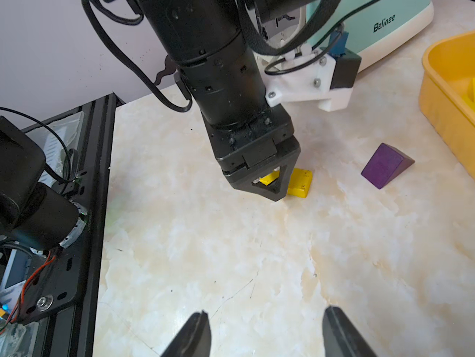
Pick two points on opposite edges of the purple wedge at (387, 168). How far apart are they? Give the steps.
True size ≈ 3.3 cm
Opposite edges: (372, 157), (397, 175)
Apparent size = √((397 - 372)² + (175 - 157)²) = 31 px
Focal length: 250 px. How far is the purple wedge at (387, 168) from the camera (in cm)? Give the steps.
Distance from the camera = focal length · true size / apparent size = 250 · 3.3 / 31 = 26.6 cm
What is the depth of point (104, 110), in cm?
50.5
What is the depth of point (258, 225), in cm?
28.6
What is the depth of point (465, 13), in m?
0.439
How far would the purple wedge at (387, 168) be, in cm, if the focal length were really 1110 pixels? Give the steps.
Distance from the camera = focal length · true size / apparent size = 1110 · 3.3 / 31 = 118.2 cm
